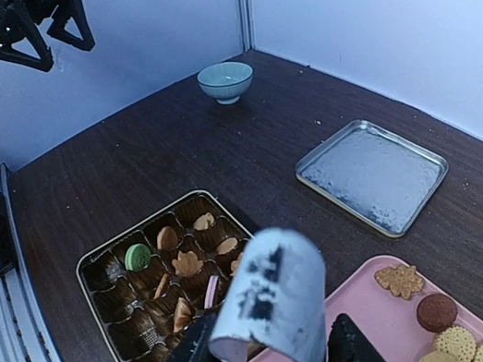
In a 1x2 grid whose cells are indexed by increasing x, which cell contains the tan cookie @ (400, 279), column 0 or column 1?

column 1

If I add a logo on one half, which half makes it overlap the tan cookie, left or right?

right

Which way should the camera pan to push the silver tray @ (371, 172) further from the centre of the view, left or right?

left

